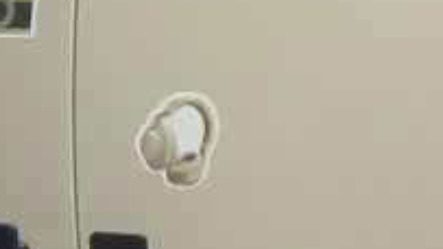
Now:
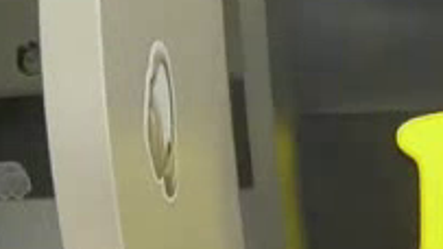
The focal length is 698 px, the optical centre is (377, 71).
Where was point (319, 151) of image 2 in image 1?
out of view
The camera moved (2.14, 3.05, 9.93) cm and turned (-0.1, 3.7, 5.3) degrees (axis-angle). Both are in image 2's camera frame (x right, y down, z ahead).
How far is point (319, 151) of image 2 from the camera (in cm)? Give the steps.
Match in image 1: out of view, so can't triangulate
Depth by eye ≈ 76.9 cm
